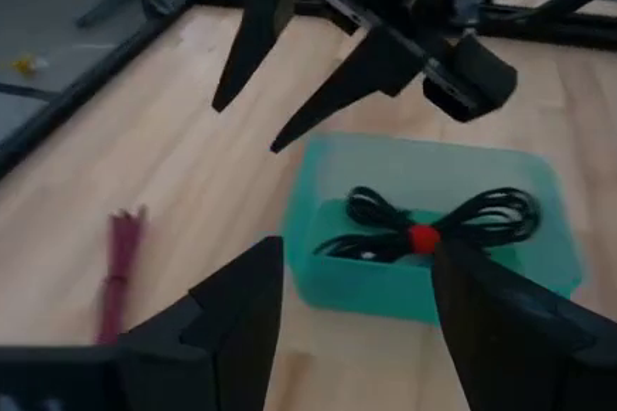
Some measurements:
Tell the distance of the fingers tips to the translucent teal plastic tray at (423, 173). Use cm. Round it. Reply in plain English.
28 centimeters.

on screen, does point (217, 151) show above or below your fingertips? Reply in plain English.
Point (217, 151) appears above the fingertips in the image.

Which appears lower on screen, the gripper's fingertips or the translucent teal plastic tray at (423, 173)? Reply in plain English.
In the image, the gripper's fingertips appear lower than the translucent teal plastic tray at (423, 173).

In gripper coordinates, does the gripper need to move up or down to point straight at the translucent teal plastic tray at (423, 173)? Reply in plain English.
Go down.

